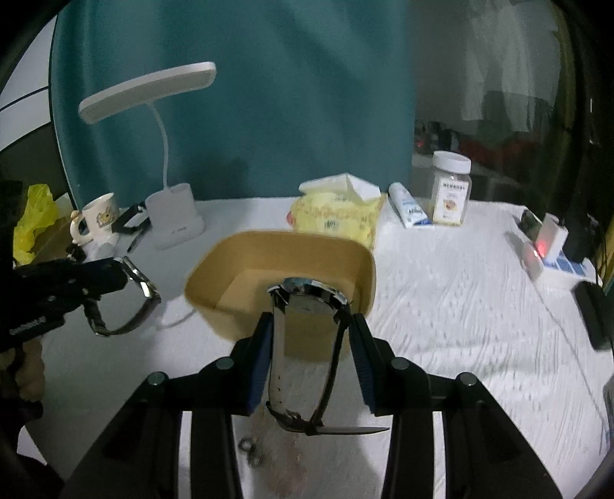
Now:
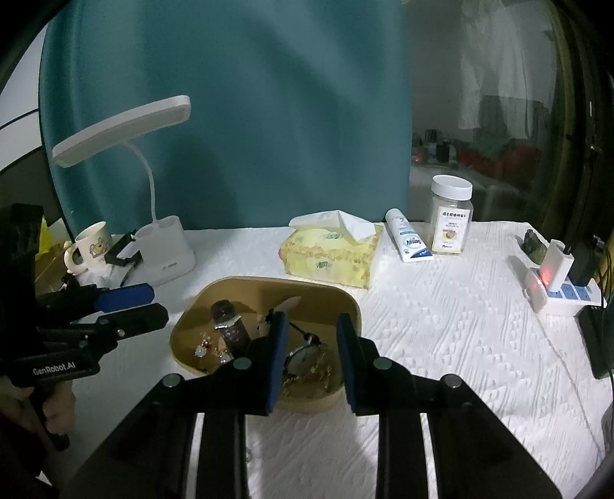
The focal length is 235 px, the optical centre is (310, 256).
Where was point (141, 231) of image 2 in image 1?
[151, 197]
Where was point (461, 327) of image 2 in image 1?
[462, 286]
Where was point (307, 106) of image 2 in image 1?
[319, 83]
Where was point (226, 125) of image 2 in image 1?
[241, 98]
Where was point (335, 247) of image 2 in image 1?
[343, 207]
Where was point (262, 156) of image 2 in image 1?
[274, 127]
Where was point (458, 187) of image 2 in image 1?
[458, 161]
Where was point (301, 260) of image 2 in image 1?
[311, 220]
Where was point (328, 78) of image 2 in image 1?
[339, 58]
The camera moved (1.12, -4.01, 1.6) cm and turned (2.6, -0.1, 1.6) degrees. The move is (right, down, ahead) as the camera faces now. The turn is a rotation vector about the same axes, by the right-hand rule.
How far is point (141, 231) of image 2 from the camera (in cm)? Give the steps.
Match in image 1: (151, 197)
Lens distortion: too large to triangulate
Depth by eye ≈ 34.1 cm
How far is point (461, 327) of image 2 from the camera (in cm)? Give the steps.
Match in image 1: (462, 286)
Lens distortion: too large to triangulate
Depth by eye ≈ 21.9 cm
